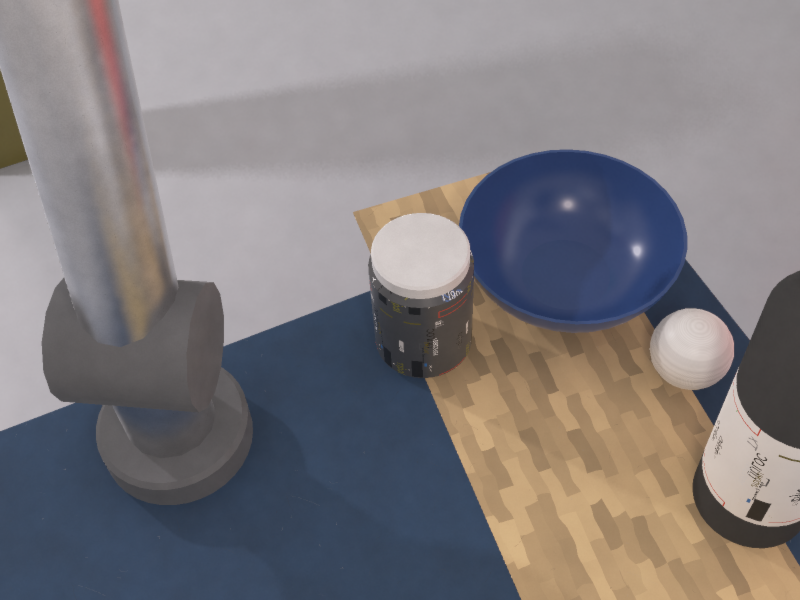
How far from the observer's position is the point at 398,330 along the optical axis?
2.725 ft

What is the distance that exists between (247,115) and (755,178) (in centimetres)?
97.0

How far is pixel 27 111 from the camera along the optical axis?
58.1 cm

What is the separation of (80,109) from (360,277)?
1228 mm

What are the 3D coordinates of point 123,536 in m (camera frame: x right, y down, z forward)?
(-0.216, 0.184, 0.812)

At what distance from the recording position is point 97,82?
0.57 meters

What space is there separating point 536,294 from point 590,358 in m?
0.08

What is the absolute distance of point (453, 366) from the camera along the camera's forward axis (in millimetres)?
880

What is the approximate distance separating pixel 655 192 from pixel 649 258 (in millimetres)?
59

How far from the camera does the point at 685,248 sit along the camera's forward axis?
0.88m

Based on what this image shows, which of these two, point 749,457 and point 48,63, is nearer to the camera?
point 48,63

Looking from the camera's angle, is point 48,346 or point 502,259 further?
point 502,259

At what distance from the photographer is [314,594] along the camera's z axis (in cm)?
77.9

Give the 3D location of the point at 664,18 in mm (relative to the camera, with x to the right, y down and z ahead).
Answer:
(551, -587, 2171)

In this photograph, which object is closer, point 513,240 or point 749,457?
point 749,457

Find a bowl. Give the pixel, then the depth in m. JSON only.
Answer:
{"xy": [573, 239], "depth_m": 0.964}

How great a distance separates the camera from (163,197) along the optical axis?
192.7 centimetres

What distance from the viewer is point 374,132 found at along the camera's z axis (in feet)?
6.58
